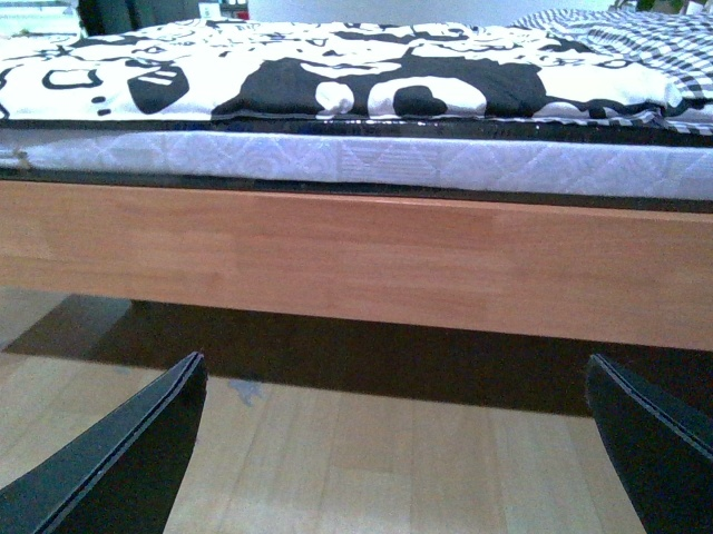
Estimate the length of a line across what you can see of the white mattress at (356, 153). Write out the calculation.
True span ≈ 4.9 cm
Edge pixels: (355, 181), (357, 137)
Apparent span = √((357 − 355)² + (181 − 137)²) = 44 px
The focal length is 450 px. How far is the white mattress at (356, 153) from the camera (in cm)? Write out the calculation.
Distance = focal length × true span ÷ apparent span = 450 × 4.9 ÷ 44 = 50.1 cm
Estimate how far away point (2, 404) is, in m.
0.879
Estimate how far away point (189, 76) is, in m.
0.534
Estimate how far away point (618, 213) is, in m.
0.472
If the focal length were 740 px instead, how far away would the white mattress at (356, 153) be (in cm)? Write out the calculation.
Distance = focal length × true span ÷ apparent span = 740 × 4.9 ÷ 44 = 82.4 cm
